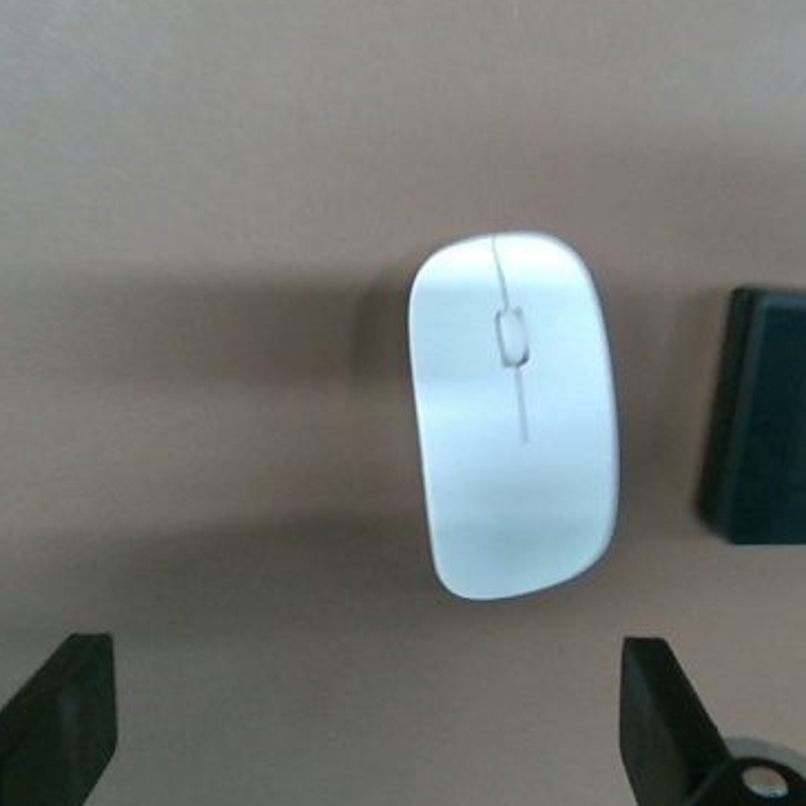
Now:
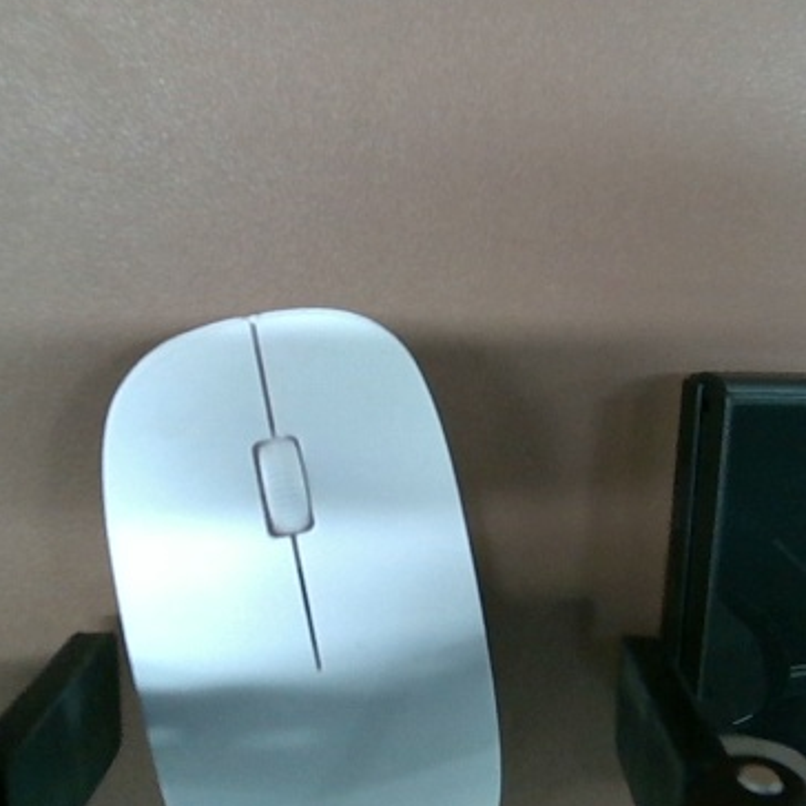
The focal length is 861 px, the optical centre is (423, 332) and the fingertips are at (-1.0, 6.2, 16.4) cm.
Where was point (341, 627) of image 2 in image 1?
[539, 419]
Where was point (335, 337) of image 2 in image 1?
[540, 249]
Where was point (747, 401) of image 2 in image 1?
[774, 305]
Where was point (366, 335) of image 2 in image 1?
[557, 250]
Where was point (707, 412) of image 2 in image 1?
[750, 311]
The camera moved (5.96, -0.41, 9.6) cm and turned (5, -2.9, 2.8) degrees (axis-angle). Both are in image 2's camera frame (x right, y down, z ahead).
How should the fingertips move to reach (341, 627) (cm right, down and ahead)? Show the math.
In image 1: (539, 419)
Lens distortion: small
Corrected for the turn = (539, 419) rotated by (-5, 2.9, -2.8) degrees = (592, 490)
Shift in x = 592 - 341 = 251 px
Pixels from centre = 592 - 423 = 169 px
Depth = (focal length * move right - pixels from centre * move ahead) / shift = (861 * 5.96 - 169 * 9.6) / 251 = (5131.56 - 1622.4) / 251 = 3509.16 / 251 = 14.0 cm
Right of the camera = (x - centre x) * depth / focal length = (341 - 423) * 14.0 / 861 = -1.3 cm
Down from the camera = (y - centre y) * depth / focal length = (627 - 332) * 14.0 / 861 = 4.8 cm
From the fingertips = (right, down, depth) - fingertips = (-1.3, 4.8, 14.0) - (-1.0, 6.2, 16.4) = (-0.3, -1.4, -2.4) cm
Between the fingers? maybe
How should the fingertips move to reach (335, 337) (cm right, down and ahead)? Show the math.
In image 1: (540, 249)
Lens distortion: small
Corrected for the turn = (540, 249) rotated by (-5, 2.9, -2.8) degrees = (582, 317)
Shift in x = 582 - 335 = 247 px
Pixels from centre = 582 - 423 = 159 px
Depth = (focal length * move right - pixels from centre * move ahead) / shift = (861 * 5.96 - 159 * 9.6) / 247 = (5131.56 - 1526.4) / 247 = 3605.16 / 247 = 14.6 cm
Right of the camera = (x - centre x) * depth / focal length = (335 - 423) * 14.6 / 861 = -1.5 cm
Down from the camera = (y - centre y) * depth / focal length = (337 - 332) * 14.6 / 861 = 0.1 cm
From the fingertips = (right, down, depth) - fingertips = (-1.5, 0.1, 14.6) - (-1.0, 6.2, 16.4) = (-0.5, -6.1, -1.8) cm
Between the fingers? no
